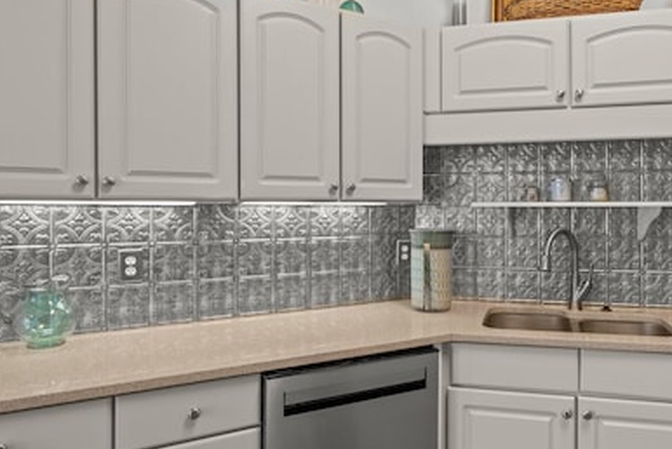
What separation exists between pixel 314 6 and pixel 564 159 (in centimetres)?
127

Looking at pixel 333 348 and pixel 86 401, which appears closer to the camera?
pixel 86 401

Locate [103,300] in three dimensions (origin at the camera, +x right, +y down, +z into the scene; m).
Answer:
(-0.79, 0.26, 2.28)

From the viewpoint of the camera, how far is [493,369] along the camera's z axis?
2151mm

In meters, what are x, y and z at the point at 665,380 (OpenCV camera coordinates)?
(1.07, 0.51, 1.91)

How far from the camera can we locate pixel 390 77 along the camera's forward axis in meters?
2.54

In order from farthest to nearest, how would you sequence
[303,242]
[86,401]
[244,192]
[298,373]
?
[303,242]
[244,192]
[298,373]
[86,401]

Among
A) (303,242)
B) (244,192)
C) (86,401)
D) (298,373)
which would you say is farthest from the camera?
(303,242)

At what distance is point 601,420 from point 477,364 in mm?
451

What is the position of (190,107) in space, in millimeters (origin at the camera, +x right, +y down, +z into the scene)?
(-467, -387, 2122)

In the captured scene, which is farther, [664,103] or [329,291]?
[329,291]

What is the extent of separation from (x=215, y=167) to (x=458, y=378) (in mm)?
1122

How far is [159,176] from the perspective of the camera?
6.83 ft

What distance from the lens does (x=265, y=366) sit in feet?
5.98

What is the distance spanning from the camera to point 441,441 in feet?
7.23

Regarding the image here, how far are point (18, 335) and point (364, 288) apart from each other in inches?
53.3

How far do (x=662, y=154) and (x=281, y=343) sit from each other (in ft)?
5.79

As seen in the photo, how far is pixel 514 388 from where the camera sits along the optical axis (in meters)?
2.12

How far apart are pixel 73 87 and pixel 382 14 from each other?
1.53 meters

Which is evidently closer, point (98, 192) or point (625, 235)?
point (98, 192)

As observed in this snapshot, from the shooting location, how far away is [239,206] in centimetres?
255

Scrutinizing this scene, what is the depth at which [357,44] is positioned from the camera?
2.45 meters

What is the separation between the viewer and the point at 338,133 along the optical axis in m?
2.43
